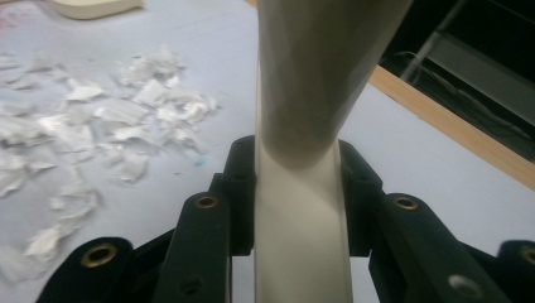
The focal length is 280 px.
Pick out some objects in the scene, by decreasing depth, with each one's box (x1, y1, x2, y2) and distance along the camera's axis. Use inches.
1. white paper scrap: [164, 76, 180, 88], 12.2 in
2. white paper scrap: [132, 80, 169, 107], 11.5 in
3. white paper scrap: [28, 50, 56, 72], 11.2 in
4. white paper scrap: [66, 82, 103, 101], 10.7 in
5. white paper scrap: [95, 100, 149, 125], 10.5 in
6. white paper scrap: [111, 126, 158, 145], 9.9 in
7. white paper scrap: [67, 106, 92, 125], 9.9 in
8. white paper scrap: [98, 144, 124, 167], 9.4 in
9. white paper scrap: [120, 152, 148, 182], 9.3 in
10. white paper scrap: [26, 160, 56, 174], 8.4 in
11. white paper scrap: [49, 197, 67, 211], 8.0 in
12. white paper scrap: [24, 227, 61, 261], 7.2 in

